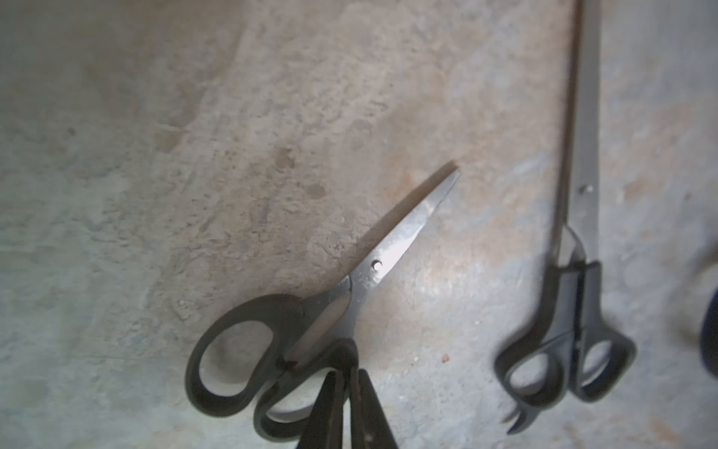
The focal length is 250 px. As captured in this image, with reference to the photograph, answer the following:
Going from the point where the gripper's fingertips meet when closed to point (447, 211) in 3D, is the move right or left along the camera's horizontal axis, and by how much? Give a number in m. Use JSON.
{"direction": "right", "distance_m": 0.032}

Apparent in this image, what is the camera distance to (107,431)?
0.102 m

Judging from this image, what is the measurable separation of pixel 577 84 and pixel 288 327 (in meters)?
0.118

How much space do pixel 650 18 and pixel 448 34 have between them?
0.058 meters

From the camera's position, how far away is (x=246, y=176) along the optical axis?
0.078m

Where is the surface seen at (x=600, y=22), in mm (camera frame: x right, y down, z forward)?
(70, -56, 71)

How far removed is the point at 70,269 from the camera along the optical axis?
0.273 feet

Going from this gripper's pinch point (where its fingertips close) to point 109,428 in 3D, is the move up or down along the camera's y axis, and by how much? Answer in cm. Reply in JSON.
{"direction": "down", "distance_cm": 2.4}

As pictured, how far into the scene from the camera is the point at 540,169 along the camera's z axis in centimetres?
8.2

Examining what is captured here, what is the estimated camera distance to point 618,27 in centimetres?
7.2

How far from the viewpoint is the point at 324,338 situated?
0.307ft

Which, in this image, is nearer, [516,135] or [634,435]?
[516,135]

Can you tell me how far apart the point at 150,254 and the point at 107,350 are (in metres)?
0.042

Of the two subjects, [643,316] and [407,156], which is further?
[643,316]

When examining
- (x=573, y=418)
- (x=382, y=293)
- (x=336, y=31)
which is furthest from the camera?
(x=573, y=418)

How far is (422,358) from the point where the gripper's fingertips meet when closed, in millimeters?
29

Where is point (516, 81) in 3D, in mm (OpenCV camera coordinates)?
(49, -42, 74)

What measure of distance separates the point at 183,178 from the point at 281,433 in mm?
96

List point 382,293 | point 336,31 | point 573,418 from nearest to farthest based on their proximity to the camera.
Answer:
1. point 336,31
2. point 382,293
3. point 573,418

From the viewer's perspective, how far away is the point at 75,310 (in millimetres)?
87

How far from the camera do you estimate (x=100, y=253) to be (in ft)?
0.270

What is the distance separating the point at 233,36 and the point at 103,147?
1.93 inches

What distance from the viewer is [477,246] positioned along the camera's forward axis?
0.289 feet

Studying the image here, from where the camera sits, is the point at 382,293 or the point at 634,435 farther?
the point at 634,435

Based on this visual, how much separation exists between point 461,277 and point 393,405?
0.194 ft

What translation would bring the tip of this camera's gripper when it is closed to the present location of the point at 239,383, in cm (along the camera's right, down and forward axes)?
(-4.3, 0.3, 0.1)

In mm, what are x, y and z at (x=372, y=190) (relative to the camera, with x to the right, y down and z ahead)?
(7, -13, 81)
